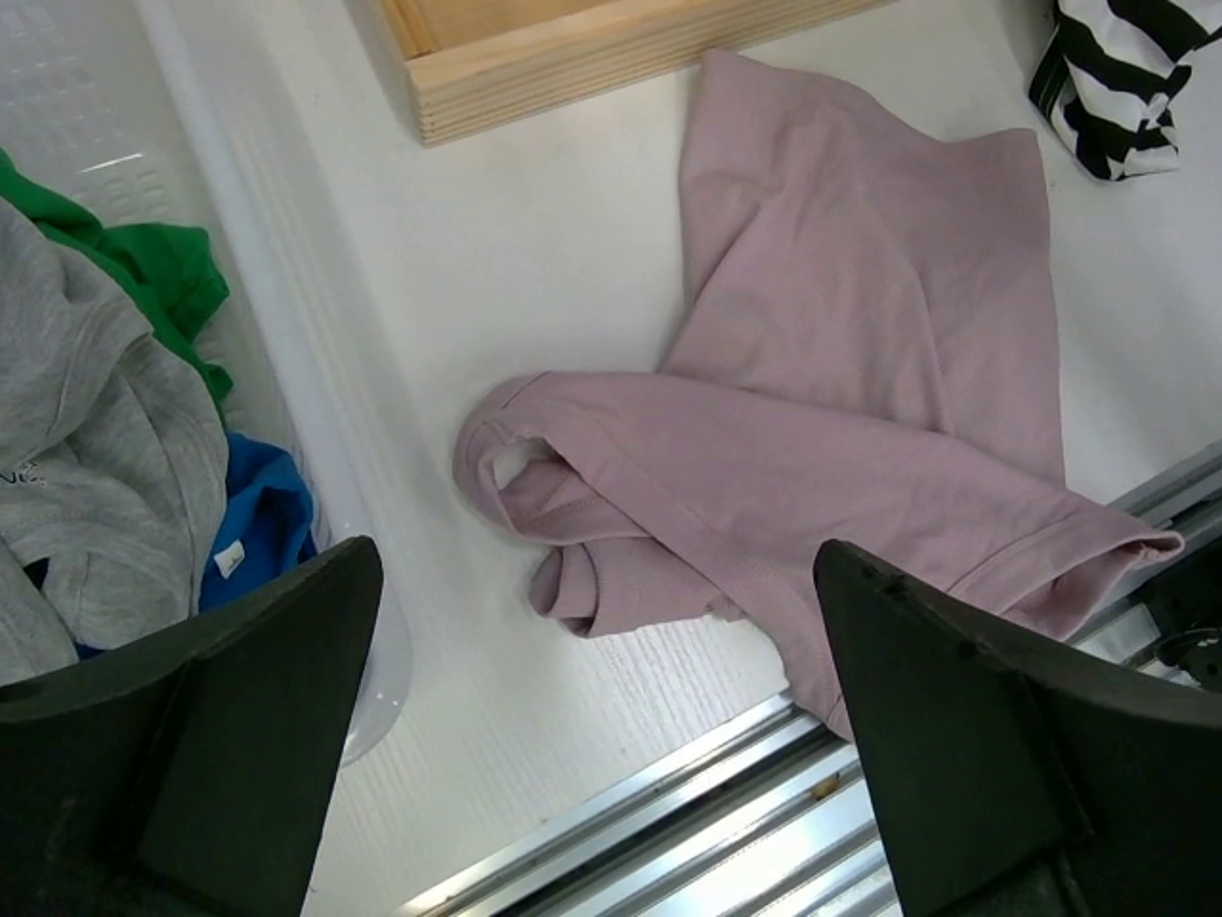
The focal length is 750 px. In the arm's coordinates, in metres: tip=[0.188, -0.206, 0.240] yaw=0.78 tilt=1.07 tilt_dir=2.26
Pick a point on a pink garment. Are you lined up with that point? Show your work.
Pink garment: pixel (854, 386)
Where the gripper would land if lowered straight down: (536, 591)
Gap right in the image ≈ 0.172 m
Gap up in the image ≈ 0.114 m
Image right, in the arm's axes = (cos(yaw), sin(yaw)) = (cos(0.78), sin(0.78)) = (0.711, 0.703)
Image up, in the arm's axes = (-sin(yaw), cos(yaw)) = (-0.703, 0.711)
Move = gap right · image right + gap up · image up = 0.172 · (0.711, 0.703) + 0.114 · (-0.703, 0.711) = (0.042, 0.202) m
Target = tip + move = (0.188, -0.206) + (0.042, 0.202) = (0.230, -0.004) m
Distance to move = √(0.042² + 0.202²) = 0.206 m
Lined up (within 0.02 m)? 0.206 ≥ 0.02, so no
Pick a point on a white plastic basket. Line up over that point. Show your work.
White plastic basket: pixel (90, 128)
Where the gripper would land if lowered straight down: (536, 591)
Gap right in the image ≈ -0.230 m
Gap up in the image ≈ 0.226 m
Image right, in the arm's axes = (cos(yaw), sin(yaw)) = (cos(0.78), sin(0.78)) = (0.711, 0.703)
Image up, in the arm's axes = (-sin(yaw), cos(yaw)) = (-0.703, 0.711)
Move = gap right · image right + gap up · image up = -0.230 · (0.711, 0.703) + 0.226 · (-0.703, 0.711) = (-0.322, -0.001) m
Target = tip + move = (0.188, -0.206) + (-0.322, -0.001) = (-0.134, -0.207) m
Distance to move = √((-0.322)² + (-0.001)²) = 0.322 m
Lined up already (within 0.02 m)? 0.322 ≥ 0.02, so no
